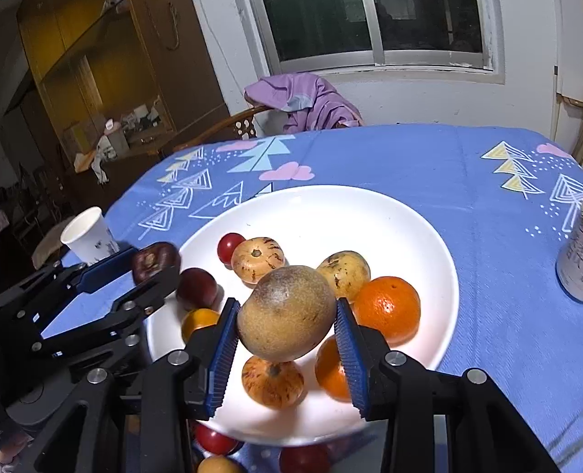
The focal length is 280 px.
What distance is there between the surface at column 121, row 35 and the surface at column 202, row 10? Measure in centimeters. The distance is about 51.5 centimeters.
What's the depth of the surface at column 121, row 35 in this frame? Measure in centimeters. 104.3 centimeters.
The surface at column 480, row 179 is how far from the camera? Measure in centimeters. It's about 30.3 centimeters away.
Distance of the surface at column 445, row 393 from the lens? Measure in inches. The depth is 2.5 inches.
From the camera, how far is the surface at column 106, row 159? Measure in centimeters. Somewhere near 115.0 centimeters.
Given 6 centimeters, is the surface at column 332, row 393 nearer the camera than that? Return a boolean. False
